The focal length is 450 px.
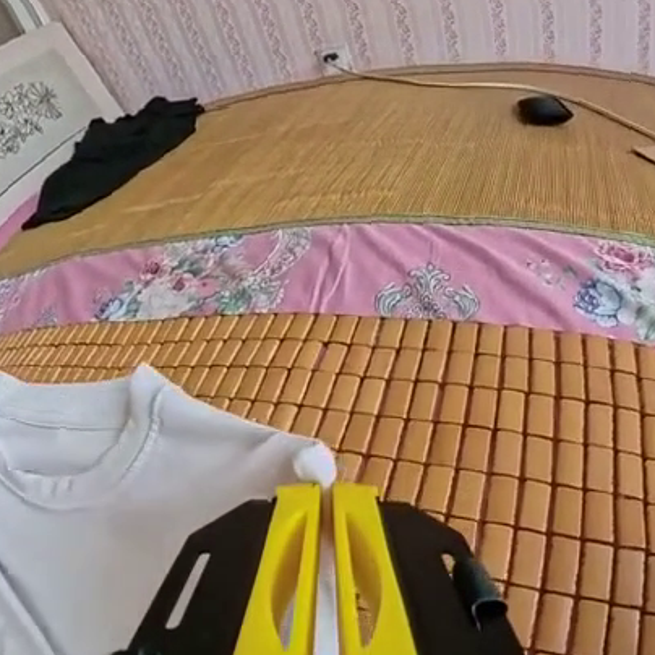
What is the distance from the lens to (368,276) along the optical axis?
1.718 ft

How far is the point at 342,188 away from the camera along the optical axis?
0.71 meters

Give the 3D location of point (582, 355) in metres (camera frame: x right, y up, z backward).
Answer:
(0.225, -0.012, -0.374)

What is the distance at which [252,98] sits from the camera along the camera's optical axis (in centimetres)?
134.0

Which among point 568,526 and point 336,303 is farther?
point 336,303

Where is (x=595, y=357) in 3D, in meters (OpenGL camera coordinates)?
(0.236, -0.012, -0.370)

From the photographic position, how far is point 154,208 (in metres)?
0.89

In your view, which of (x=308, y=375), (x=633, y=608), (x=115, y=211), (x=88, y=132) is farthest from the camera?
(x=88, y=132)

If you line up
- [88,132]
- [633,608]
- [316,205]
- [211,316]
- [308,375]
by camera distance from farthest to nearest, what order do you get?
[88,132] → [316,205] → [211,316] → [308,375] → [633,608]

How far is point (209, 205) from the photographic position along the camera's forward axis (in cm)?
80.3

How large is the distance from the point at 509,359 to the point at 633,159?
1.677 feet

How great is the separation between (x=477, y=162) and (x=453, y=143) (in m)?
0.10

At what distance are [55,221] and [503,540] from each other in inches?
48.87

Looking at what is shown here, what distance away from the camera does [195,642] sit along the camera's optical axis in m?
0.06

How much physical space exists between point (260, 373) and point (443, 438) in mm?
192

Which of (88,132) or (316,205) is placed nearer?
(316,205)

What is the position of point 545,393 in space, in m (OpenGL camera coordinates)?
(0.180, -0.045, -0.353)

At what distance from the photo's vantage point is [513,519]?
28.1 cm

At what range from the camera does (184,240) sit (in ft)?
2.39

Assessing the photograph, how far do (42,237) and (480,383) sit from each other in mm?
1105

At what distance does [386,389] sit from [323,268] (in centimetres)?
20.7

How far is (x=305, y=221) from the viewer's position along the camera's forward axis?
0.66 m

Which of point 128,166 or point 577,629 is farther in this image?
point 128,166
